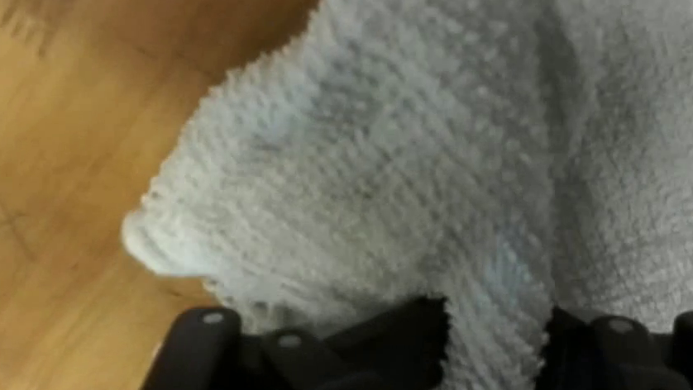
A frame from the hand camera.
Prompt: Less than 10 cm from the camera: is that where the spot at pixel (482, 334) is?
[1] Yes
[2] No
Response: [2]

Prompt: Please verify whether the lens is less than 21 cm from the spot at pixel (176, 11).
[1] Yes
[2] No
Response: [1]

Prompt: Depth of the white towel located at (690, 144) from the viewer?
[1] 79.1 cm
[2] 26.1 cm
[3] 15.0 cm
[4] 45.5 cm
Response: [3]

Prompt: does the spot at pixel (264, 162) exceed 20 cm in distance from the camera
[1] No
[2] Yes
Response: [1]

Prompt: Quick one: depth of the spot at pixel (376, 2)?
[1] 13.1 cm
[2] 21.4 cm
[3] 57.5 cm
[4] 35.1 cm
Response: [1]

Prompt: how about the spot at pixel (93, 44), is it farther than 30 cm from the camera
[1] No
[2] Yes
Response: [1]

